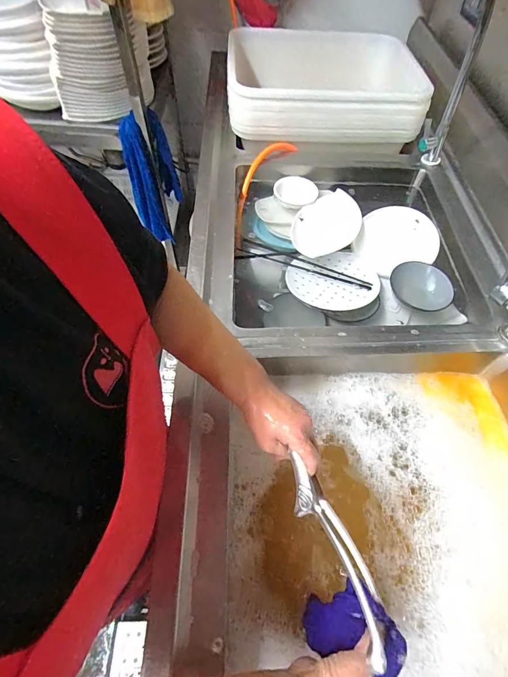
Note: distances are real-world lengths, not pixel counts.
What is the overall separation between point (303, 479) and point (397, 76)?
103.8cm

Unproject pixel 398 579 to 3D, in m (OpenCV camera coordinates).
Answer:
(0.214, 0.356, 0.474)

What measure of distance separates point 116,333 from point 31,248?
0.081 m

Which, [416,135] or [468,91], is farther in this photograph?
[416,135]

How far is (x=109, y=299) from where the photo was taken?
27.4 cm

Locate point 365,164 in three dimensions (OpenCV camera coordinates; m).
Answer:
(0.303, -0.462, 0.914)

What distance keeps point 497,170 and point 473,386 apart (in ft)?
1.804

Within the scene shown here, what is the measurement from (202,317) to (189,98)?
1364 mm

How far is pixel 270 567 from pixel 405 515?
228mm

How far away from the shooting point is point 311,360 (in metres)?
0.602

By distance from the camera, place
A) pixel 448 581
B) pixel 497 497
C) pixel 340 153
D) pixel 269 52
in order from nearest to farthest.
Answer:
pixel 448 581
pixel 497 497
pixel 340 153
pixel 269 52

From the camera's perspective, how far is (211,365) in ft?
1.466

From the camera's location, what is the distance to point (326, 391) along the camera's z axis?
643 mm

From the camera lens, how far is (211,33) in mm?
1162

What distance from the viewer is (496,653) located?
426mm

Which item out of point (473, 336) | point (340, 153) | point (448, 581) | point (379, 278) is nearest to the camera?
point (448, 581)

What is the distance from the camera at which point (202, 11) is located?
1.163 metres

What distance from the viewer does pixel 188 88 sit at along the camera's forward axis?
141.4 centimetres

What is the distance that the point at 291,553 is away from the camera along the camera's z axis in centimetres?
49.9

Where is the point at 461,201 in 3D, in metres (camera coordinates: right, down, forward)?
(0.518, -0.336, 0.826)

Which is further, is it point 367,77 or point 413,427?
point 367,77

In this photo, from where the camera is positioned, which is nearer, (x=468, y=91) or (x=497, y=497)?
(x=497, y=497)

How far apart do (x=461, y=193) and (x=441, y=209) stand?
0.063 meters
